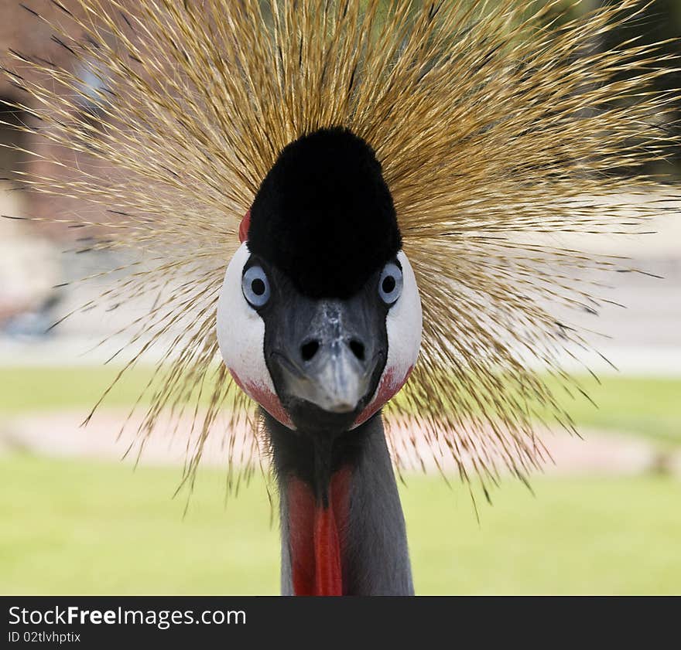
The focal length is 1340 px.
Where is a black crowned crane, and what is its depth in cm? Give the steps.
Position in the image: (326, 360)
Opposite edges: (310, 136), (341, 592)
Size in the image = √((341 - 310)² + (592 - 136)²) = 457 px
Real size ≈ 16.0 cm
Depth = focal length × real size / size in the image = 1340 × 16.0 / 457 = 46.9 cm
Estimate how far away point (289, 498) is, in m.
0.52
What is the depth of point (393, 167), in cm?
51.3
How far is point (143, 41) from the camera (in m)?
0.53
